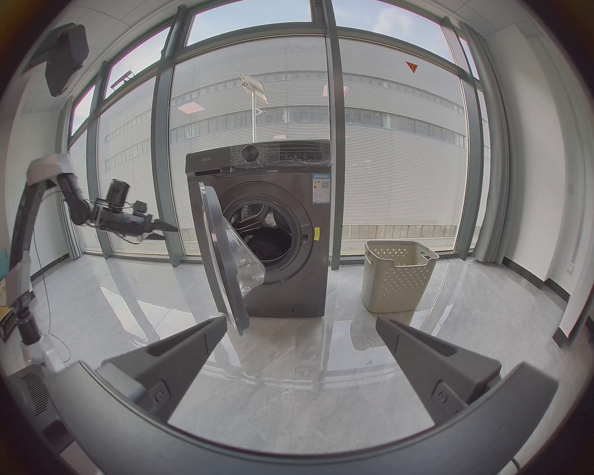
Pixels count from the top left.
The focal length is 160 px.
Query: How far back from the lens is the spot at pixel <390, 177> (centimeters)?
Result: 112.1
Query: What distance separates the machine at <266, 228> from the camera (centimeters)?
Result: 71.7
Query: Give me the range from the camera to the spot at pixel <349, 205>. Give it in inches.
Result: 47.5
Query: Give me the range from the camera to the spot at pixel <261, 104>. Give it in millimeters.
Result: 989
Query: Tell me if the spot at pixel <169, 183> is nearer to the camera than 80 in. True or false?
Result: true
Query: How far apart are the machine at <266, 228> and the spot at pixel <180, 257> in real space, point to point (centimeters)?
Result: 122.7
